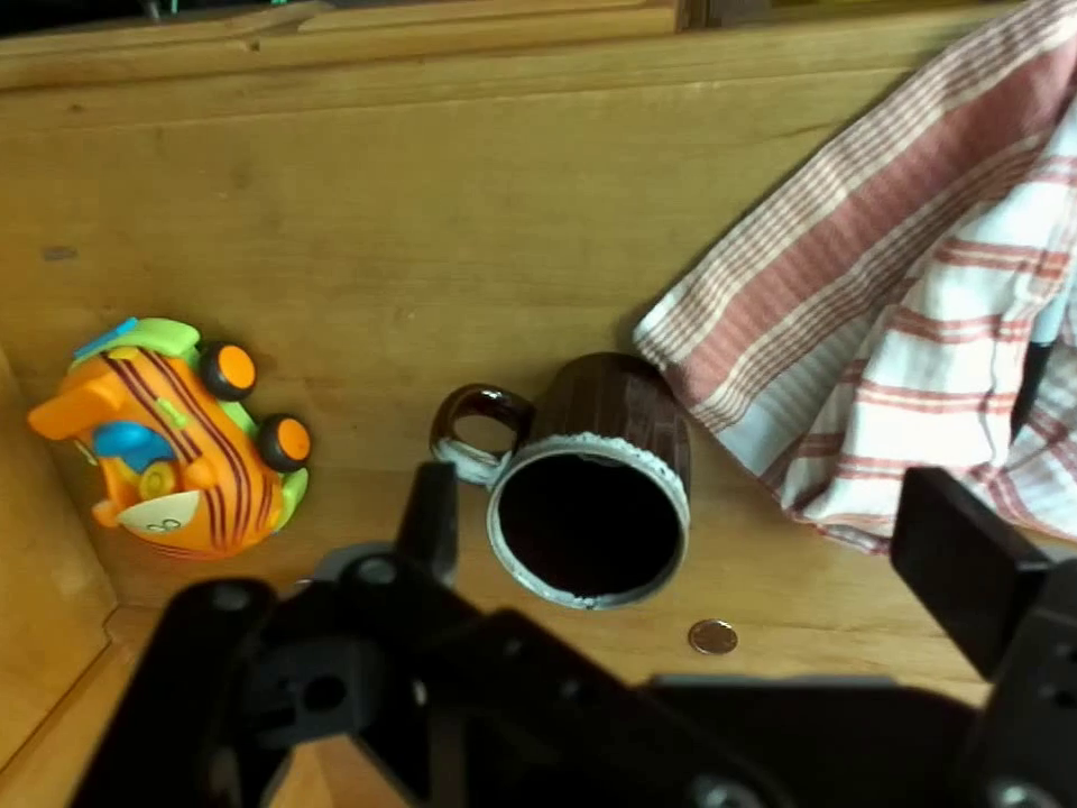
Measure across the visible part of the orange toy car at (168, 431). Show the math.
Real size ≈ 11.7 cm
Opposite edges: (94, 340), (258, 543)
Apparent size = sqrt((258 - 94)^2 + (543 - 340)^2) = 261 px
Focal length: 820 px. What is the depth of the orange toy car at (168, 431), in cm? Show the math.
Depth = focal length * real size / apparent size = 820 * 11.7 / 261 = 36.8 cm
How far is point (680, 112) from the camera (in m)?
0.30
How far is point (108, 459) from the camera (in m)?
0.38
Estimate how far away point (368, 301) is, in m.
0.36
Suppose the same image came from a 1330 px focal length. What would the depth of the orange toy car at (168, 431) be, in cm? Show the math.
Depth = focal length * real size / apparent size = 1330 * 11.7 / 261 = 59.6 cm
